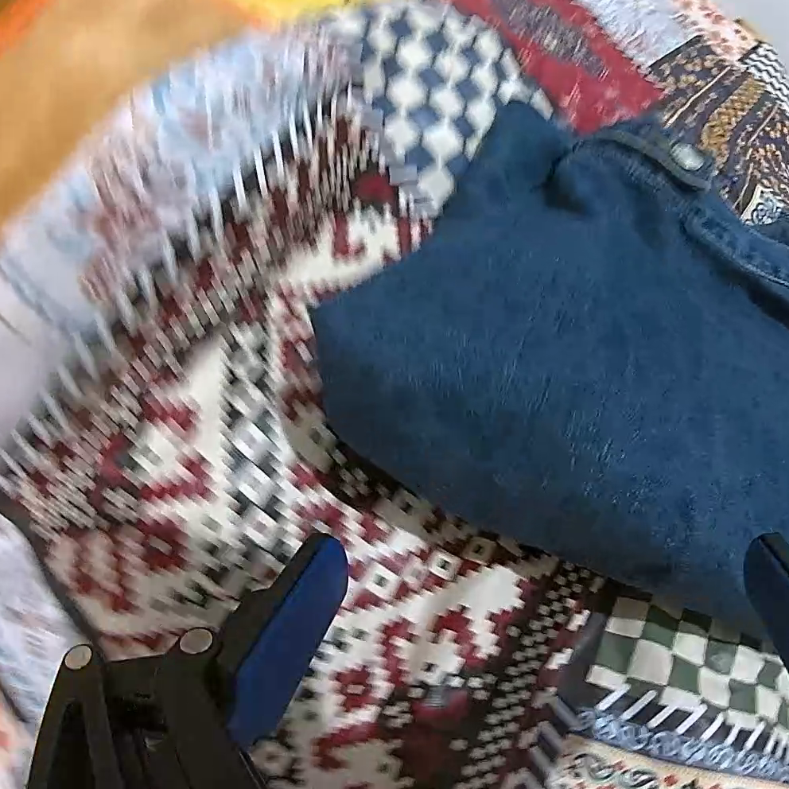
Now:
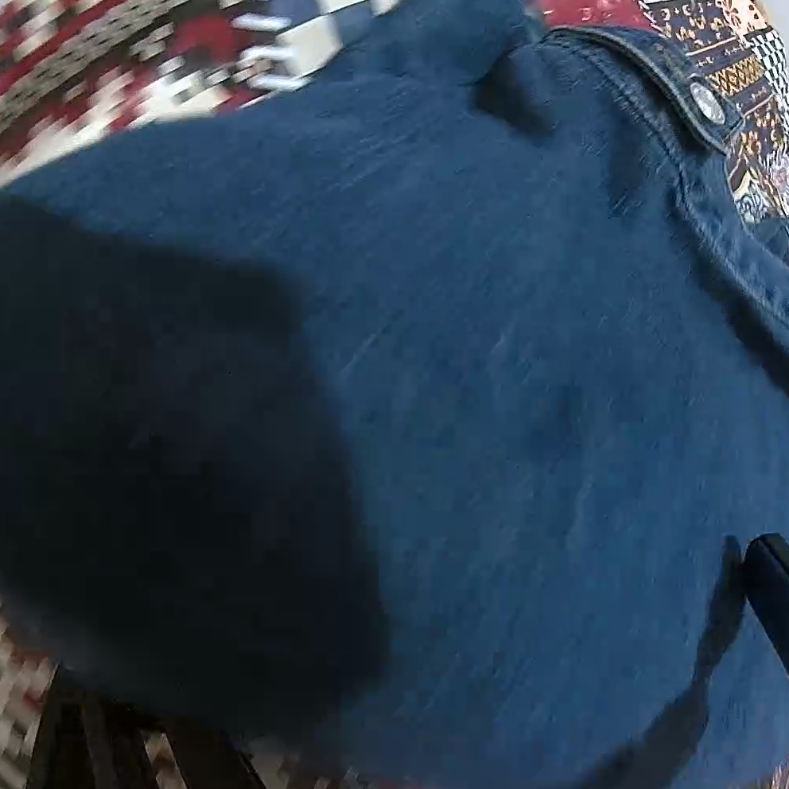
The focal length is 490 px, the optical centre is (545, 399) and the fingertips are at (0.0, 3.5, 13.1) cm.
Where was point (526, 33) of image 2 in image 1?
[562, 143]
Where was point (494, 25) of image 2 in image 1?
[540, 149]
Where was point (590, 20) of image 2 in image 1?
[603, 111]
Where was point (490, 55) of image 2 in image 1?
[544, 167]
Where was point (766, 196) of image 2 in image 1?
[781, 198]
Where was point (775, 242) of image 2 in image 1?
[785, 233]
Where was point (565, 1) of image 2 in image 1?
[582, 105]
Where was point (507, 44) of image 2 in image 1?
[552, 157]
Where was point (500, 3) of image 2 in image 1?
[538, 131]
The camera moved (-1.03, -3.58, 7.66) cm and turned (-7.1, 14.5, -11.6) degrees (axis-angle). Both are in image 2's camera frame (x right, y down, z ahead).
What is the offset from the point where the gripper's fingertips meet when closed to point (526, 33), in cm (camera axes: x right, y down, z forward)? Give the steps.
Same point in image 1: (562, 143)
Lens distortion: too large to triangulate
Estimated depth ≈ 12.2 cm
Right of the camera ≈ -0.6 cm
Down from the camera ≈ -11.5 cm
From the fingertips = (right, down, depth) − fingertips = (-0.6, -11.5, 12.2) − (0.0, 3.5, 13.1) = (-0.6, -15.0, -0.9) cm
Between the fingers? no
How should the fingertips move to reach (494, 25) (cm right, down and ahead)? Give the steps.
Same point in image 1: (540, 149)
Lens distortion: too large to triangulate
Estimated depth ≈ 11.2 cm
Right of the camera ≈ -1.5 cm
Down from the camera ≈ -11.0 cm
From the fingertips = (right, down, depth) − fingertips = (-1.5, -11.0, 11.2) − (0.0, 3.5, 13.1) = (-1.5, -14.5, -1.9) cm
Between the fingers? no
